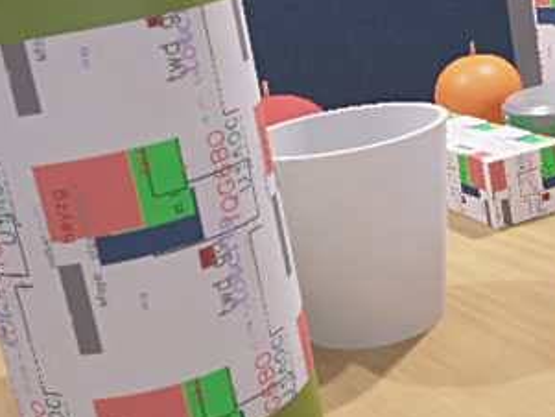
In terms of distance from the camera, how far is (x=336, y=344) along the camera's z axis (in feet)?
1.474

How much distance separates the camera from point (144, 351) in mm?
294

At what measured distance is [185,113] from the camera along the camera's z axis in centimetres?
28.6

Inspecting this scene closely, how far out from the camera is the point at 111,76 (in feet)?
0.907

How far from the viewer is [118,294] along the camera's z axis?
0.951 ft

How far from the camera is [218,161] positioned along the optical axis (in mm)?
294

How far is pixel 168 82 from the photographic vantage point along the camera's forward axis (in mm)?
282

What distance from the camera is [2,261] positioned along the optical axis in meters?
0.298
